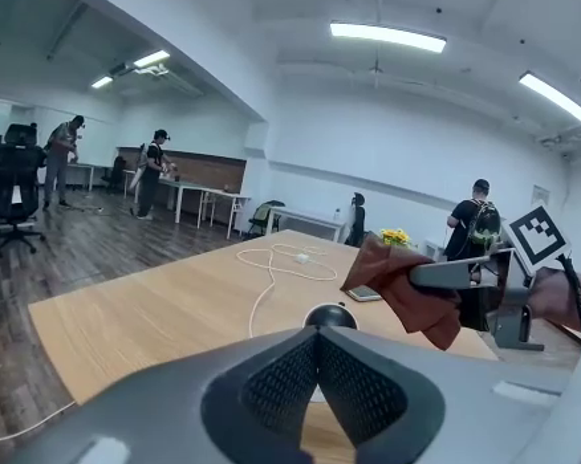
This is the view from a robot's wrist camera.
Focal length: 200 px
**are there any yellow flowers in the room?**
yes, there are

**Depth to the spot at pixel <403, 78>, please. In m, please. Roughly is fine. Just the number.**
2.2

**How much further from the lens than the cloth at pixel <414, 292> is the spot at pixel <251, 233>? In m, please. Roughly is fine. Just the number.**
3.4

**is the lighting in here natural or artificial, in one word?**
artificial

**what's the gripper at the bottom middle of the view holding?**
nothing clearly in its grip

